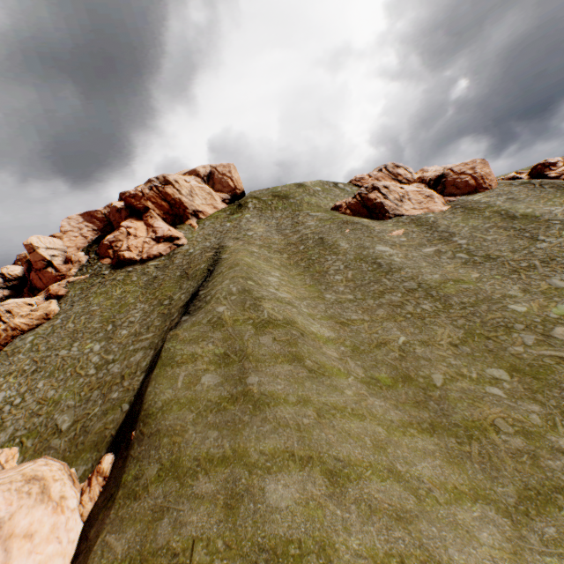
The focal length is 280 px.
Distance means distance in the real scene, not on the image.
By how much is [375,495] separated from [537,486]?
697 cm

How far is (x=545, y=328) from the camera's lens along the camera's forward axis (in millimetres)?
18734

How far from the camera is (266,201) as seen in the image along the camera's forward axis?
192 ft

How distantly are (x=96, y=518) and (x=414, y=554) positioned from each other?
13.2m

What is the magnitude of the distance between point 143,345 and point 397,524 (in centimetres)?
2627

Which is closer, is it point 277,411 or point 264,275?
point 277,411

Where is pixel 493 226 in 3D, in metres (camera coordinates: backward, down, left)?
(-32.19, -6.29, -24.09)

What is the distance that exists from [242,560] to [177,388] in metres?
9.36

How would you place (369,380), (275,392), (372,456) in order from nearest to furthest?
(372,456)
(275,392)
(369,380)

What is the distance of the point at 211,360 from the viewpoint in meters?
18.1

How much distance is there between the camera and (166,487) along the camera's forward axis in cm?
1193

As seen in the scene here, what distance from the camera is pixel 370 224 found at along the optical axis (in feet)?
139

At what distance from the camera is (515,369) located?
16.8m

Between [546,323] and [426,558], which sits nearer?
[426,558]

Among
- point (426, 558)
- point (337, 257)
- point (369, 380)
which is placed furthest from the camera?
point (337, 257)

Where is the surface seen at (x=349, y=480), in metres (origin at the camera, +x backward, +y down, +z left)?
(-11.22, 7.91, -2.68)

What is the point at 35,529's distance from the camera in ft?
39.0

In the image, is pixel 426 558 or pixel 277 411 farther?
pixel 277 411

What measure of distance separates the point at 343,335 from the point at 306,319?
310 cm

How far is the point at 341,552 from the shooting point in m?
9.04

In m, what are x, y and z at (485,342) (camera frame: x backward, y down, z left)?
(-19.05, 4.08, -13.72)

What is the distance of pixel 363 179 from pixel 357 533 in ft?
231

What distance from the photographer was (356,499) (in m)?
10.6
